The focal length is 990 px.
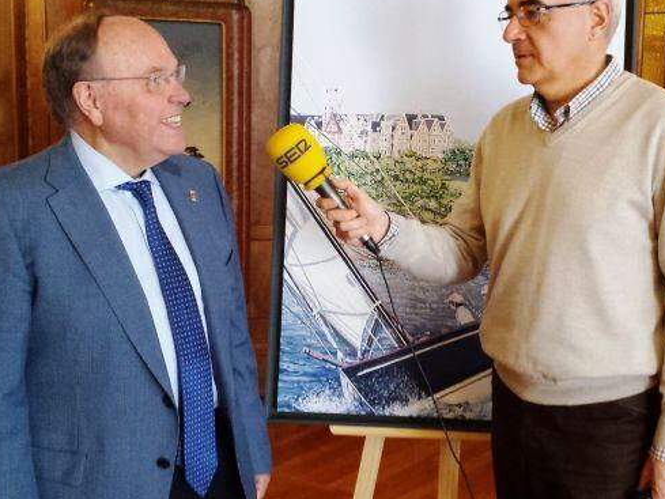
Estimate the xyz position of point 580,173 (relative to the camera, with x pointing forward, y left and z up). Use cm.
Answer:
(182, -46, 14)

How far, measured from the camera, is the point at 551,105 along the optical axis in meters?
1.93

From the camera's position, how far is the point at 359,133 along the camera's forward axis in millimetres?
2407

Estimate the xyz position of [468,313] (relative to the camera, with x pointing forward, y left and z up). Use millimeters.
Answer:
(2395, -330, -155)

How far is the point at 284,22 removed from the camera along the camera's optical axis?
239 centimetres

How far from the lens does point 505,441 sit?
2.03m

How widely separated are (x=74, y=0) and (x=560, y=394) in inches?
135

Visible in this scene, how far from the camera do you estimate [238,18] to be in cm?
424

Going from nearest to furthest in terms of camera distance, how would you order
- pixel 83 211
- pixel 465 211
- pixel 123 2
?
pixel 83 211
pixel 465 211
pixel 123 2

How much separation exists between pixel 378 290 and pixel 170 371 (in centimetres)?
75

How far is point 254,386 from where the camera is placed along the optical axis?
2063 millimetres

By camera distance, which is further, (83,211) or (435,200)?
(435,200)

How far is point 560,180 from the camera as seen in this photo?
1.84 metres

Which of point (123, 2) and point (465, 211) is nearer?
point (465, 211)

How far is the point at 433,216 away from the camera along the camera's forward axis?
2.38m

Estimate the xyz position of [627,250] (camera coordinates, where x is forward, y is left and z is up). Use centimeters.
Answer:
(181, -54, 0)

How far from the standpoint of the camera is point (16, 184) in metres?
1.67

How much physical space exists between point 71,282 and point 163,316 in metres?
0.19

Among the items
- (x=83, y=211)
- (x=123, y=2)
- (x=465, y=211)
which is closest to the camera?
(x=83, y=211)

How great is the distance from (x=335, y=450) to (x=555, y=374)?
101 inches

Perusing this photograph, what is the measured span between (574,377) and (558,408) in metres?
0.08

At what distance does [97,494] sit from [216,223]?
1.92 feet

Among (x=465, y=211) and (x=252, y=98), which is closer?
(x=465, y=211)
